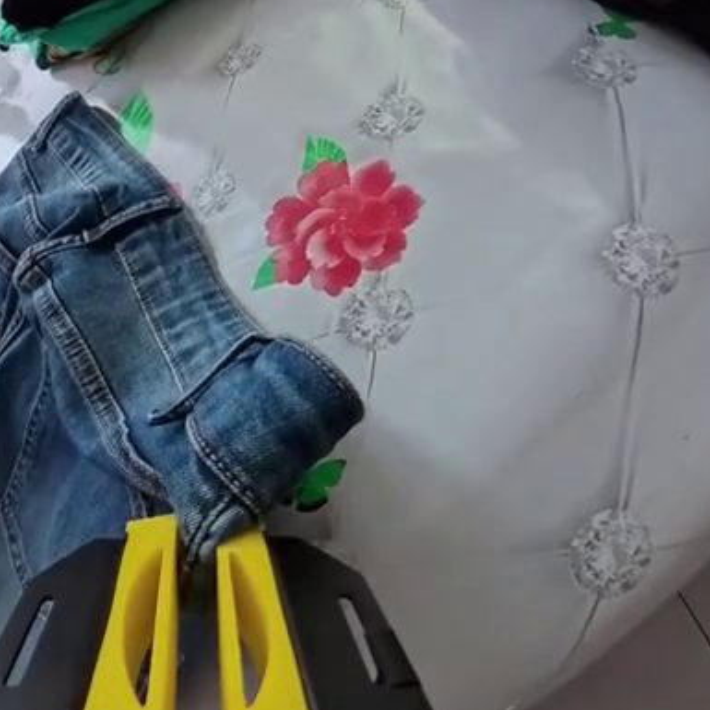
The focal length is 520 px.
Prompt: how far away is point (467, 358) from the camera in this shot
A) 15.0 inches B) 9.1 inches
Response: B

Prompt: From where the camera is, is point (23, 148) the more distant one compared to point (469, 556)?
A) Yes B) No
Response: A

Prompt: please estimate depth for point (347, 227)
A) 40.9 inches B) 79.7 inches C) 21.0 inches D) 10.8 inches
Response: D

Prompt: What depth would a depth sensor at the camera report for point (578, 579)?
A) 22.2 inches B) 7.6 inches C) 13.0 inches D) 4.4 inches
Response: B

